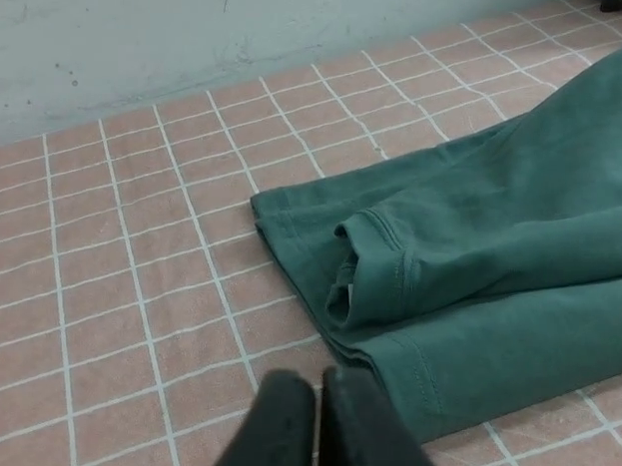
[request] What depth does the camera see the spot at pixel 146,291 at?
[reply] around 56.0 cm
[request] How far from the camera would you say the spot at pixel 77,50 is?
[reply] around 77.1 cm
[request] Give an estimate of the distance between the spot at pixel 16,354 and the spot at pixel 372,105.
[reply] around 34.5 cm
[request] Pick the nearer of the spot at pixel 484,9 and the spot at pixel 372,105.
[reply] the spot at pixel 372,105
[request] Let me know the depth of the spot at pixel 483,163.
[reply] around 57.6 cm
[request] Which is further off, the spot at pixel 434,115 or the spot at pixel 16,354?
[reply] the spot at pixel 434,115
[request] Distance of the spot at pixel 146,291 relative to the spot at pixel 434,115?
[reply] around 27.0 cm
